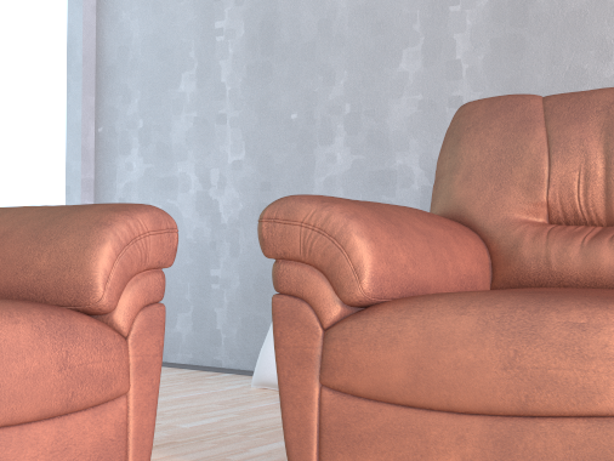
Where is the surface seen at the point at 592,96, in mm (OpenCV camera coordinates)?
(720, -336, 2871)

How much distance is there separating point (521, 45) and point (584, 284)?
1.53 metres

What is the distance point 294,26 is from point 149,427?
2545 millimetres

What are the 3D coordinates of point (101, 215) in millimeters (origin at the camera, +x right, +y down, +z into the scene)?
(-417, -32, 2167)

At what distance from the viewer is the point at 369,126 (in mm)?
4233

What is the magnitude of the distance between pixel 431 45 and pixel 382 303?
2036mm

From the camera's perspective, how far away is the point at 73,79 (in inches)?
194

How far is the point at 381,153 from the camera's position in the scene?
4204mm

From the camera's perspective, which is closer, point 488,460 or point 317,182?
point 488,460

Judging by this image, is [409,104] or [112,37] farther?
[112,37]

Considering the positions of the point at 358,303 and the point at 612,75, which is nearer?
the point at 358,303

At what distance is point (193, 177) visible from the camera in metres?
4.67

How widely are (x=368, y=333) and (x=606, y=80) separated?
1.92m

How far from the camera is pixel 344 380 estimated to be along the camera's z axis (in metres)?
2.25

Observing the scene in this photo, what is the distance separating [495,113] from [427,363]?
3.36 feet

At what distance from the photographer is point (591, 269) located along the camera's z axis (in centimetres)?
260

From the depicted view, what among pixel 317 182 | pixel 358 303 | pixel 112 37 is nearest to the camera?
pixel 358 303

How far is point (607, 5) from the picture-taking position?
3.79m

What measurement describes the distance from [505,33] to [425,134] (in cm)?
45

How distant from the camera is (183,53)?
4713 mm

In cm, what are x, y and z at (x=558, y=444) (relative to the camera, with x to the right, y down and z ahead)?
(46, 40, 203)

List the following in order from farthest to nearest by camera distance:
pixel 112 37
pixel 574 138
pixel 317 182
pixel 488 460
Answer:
1. pixel 112 37
2. pixel 317 182
3. pixel 574 138
4. pixel 488 460

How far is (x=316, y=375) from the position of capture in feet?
7.56
